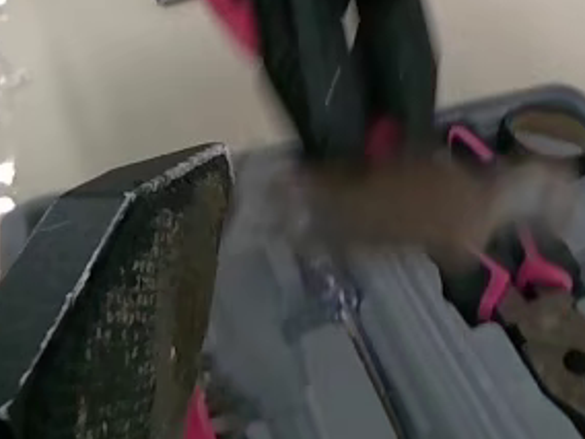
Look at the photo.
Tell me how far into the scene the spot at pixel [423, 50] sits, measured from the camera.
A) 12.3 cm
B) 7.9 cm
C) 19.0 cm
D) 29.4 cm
C
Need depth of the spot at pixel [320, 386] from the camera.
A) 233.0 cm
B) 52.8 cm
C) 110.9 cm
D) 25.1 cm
D
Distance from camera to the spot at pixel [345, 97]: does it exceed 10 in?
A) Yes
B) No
B
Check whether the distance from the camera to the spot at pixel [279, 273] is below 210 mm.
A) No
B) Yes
A
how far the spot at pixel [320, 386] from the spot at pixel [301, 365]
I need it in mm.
13 mm.
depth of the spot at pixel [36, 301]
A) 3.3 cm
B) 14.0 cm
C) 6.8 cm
C
